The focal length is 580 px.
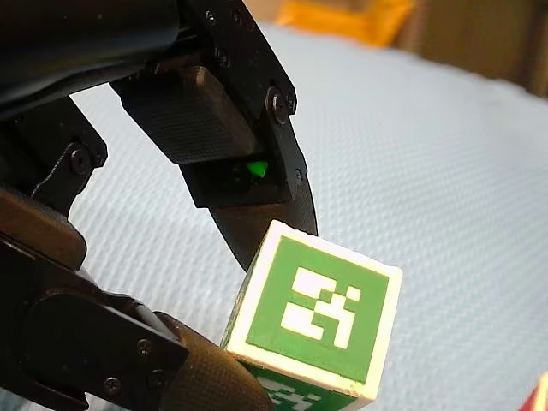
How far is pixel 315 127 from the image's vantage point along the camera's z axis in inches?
15.64

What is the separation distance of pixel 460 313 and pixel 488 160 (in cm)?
19.4

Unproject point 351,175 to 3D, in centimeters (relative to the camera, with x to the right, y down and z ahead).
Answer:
(7.4, -3.7, 35.4)

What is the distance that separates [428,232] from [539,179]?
16.0cm

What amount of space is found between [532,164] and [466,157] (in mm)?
75

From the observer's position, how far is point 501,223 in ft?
1.12

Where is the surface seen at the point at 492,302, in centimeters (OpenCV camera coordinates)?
(13.8, 3.6, 27.6)

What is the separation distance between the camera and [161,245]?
0.27 meters

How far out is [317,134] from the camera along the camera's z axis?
387mm

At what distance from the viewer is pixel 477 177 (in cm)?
38.2

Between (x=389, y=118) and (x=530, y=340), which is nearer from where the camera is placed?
(x=530, y=340)

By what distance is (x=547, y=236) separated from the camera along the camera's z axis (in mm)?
339

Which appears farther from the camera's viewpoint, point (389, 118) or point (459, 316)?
point (389, 118)

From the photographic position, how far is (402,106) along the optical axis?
0.46m

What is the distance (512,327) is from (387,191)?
123 millimetres

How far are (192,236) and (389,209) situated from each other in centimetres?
12.4

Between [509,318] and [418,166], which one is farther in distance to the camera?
[418,166]

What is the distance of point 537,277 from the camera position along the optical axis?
0.30 m

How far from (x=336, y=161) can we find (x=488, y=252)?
0.377ft

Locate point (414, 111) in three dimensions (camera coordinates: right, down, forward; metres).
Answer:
(0.154, -0.104, 0.457)

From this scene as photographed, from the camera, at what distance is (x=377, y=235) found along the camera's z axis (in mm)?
310
